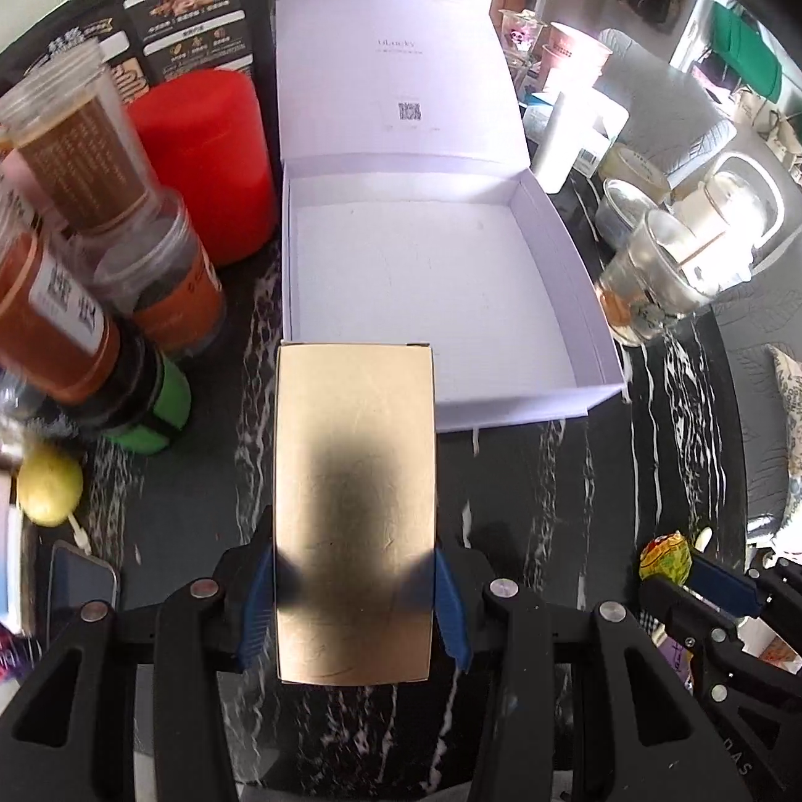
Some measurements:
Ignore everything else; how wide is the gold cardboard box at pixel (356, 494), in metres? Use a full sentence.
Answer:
For the gold cardboard box at pixel (356, 494), the width is 0.044 m.
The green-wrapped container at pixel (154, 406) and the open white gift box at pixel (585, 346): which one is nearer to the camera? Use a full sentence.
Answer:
For the green-wrapped container at pixel (154, 406) versus the open white gift box at pixel (585, 346), closer to the camera is the green-wrapped container.
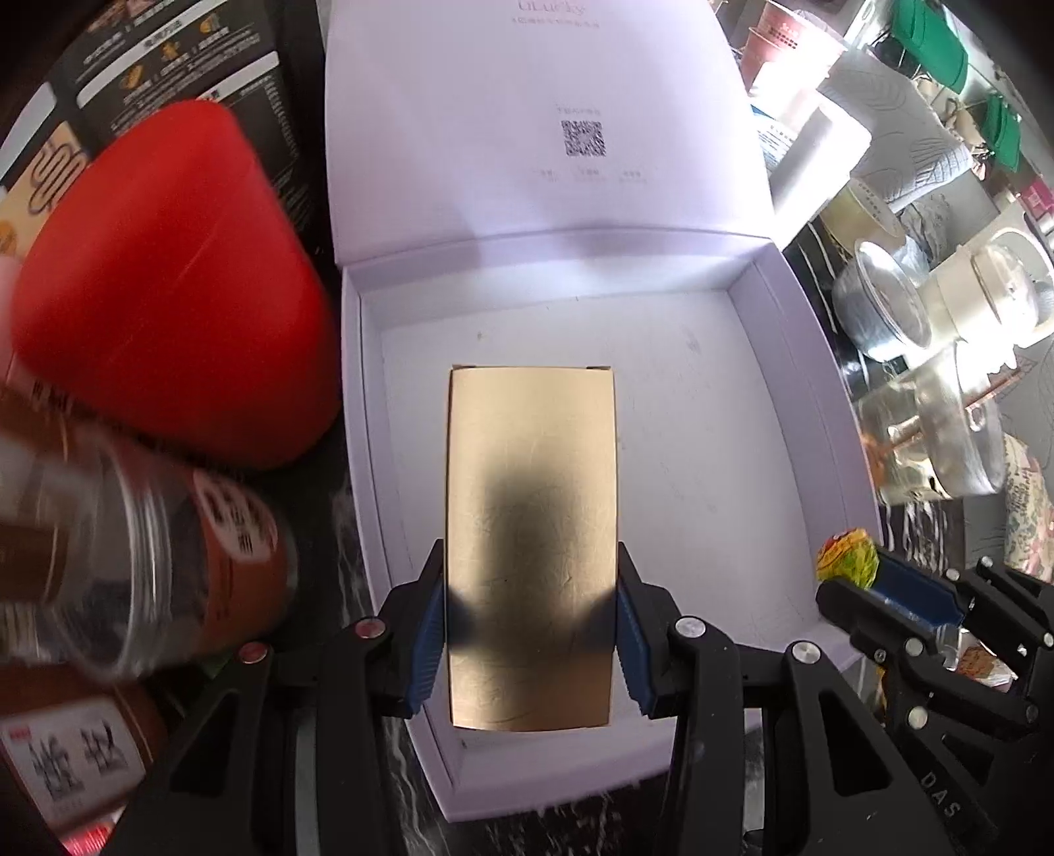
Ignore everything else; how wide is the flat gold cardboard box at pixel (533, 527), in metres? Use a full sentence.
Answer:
For the flat gold cardboard box at pixel (533, 527), the width is 0.044 m.
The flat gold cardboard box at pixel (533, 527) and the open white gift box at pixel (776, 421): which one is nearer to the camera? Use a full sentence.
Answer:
For the flat gold cardboard box at pixel (533, 527) versus the open white gift box at pixel (776, 421), closer to the camera is the flat gold cardboard box.
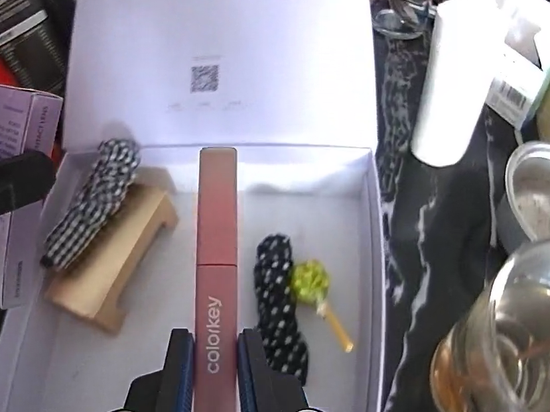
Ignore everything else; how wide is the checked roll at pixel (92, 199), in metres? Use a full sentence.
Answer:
For the checked roll at pixel (92, 199), the width is 0.029 m.
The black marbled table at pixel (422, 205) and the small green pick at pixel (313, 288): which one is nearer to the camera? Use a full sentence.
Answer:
For the black marbled table at pixel (422, 205) versus the small green pick at pixel (313, 288), closer to the camera is the small green pick.
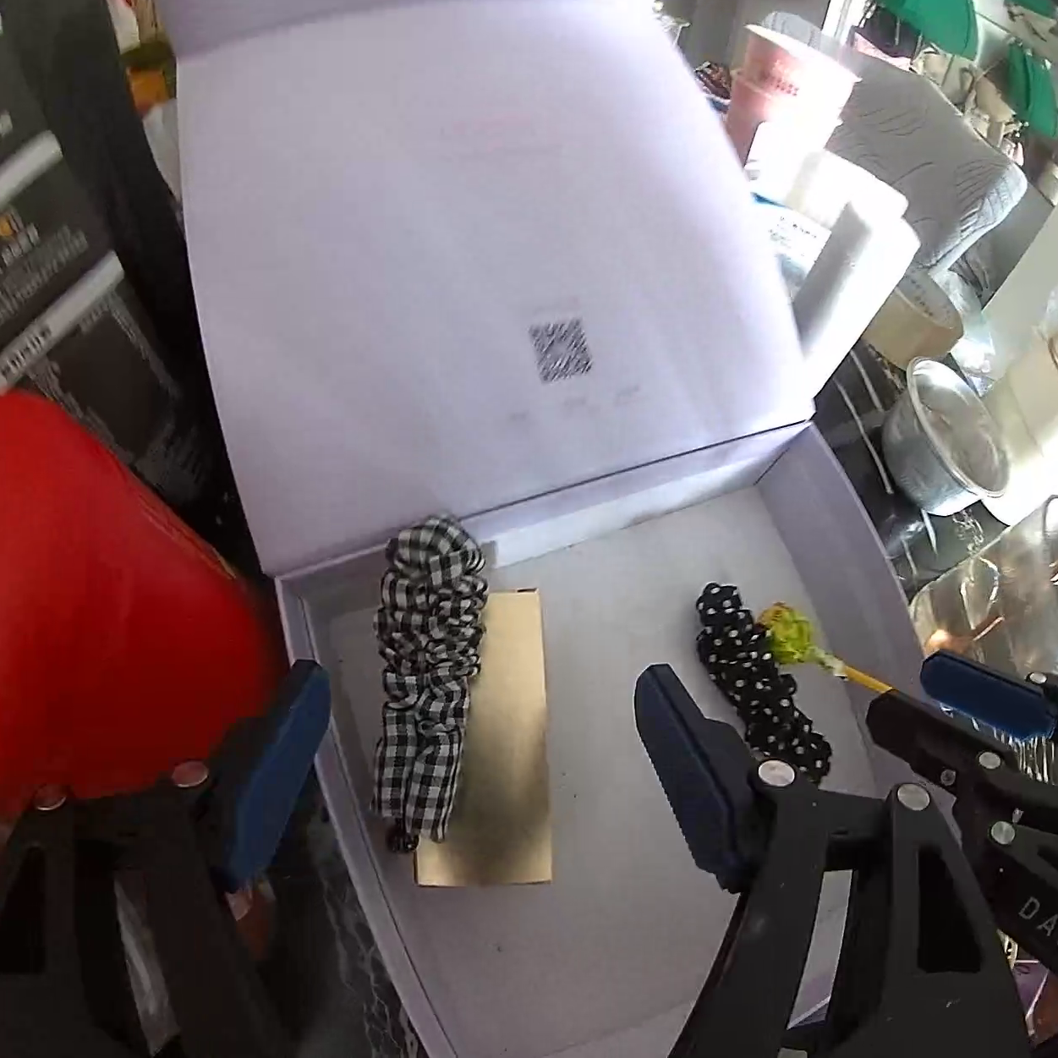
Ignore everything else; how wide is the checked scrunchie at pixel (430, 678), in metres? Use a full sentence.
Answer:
For the checked scrunchie at pixel (430, 678), the width is 0.026 m.
